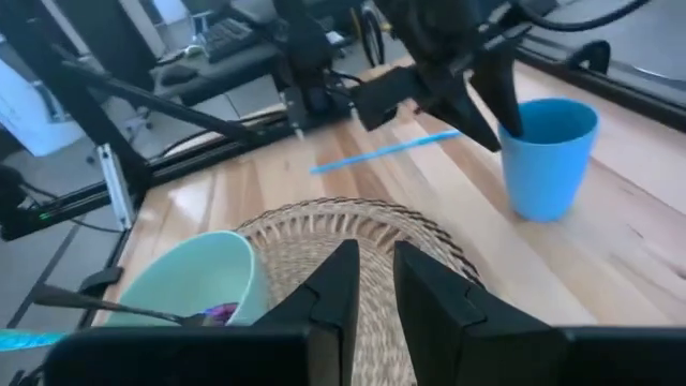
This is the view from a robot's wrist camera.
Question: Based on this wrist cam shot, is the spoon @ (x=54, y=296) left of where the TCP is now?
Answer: yes

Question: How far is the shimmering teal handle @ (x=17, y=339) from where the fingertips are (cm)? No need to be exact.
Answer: 34

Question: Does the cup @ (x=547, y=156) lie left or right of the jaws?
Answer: right

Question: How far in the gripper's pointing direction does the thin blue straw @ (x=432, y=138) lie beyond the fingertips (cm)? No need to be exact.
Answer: 43

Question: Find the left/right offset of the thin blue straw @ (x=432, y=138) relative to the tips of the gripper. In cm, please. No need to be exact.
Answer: 12 right

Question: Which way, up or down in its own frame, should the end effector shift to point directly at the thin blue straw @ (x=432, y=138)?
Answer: down

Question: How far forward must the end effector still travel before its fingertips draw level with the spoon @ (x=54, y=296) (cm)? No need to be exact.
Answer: 17

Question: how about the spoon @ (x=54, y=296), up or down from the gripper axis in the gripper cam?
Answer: down

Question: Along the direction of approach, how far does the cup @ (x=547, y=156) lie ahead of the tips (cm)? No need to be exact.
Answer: 19

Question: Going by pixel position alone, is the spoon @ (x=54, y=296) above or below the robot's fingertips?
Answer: below

